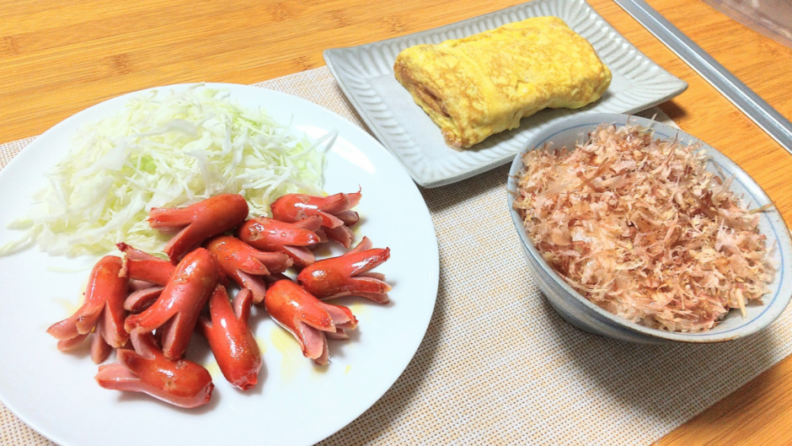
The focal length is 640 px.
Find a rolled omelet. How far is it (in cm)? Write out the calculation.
Pixel: (501, 77)
Endpoints: (407, 89), (601, 61)
Size in pixels = √((601 - 407)² + (89 - 61)²) = 196 px
Real size ≈ 11.8 cm
Depth = focal length × real size / size in pixels = 640 × 11.8 / 196 = 38.5 cm
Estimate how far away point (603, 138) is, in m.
0.31
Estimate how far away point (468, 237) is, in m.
0.34
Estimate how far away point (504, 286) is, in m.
0.32
